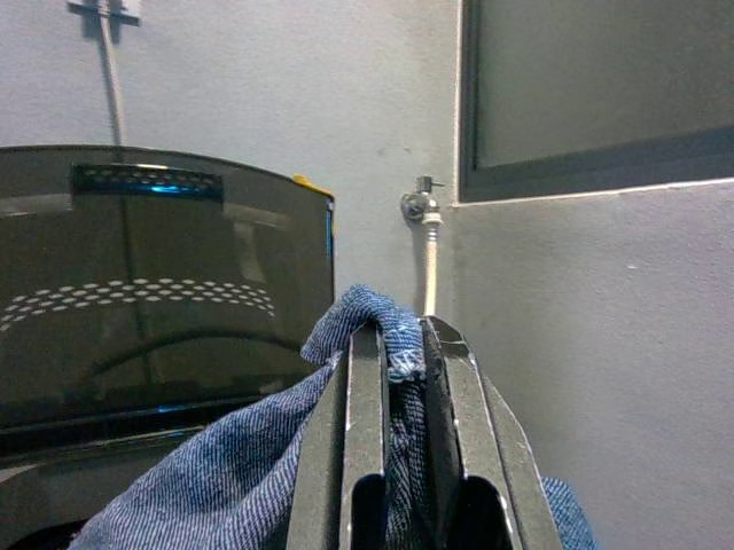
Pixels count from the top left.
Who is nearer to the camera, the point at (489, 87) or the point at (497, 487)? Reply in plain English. Should be the point at (497, 487).
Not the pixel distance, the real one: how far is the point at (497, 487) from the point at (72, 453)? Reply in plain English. I get 54.8 centimetres.
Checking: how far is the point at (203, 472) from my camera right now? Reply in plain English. That's 11.6 centimetres.
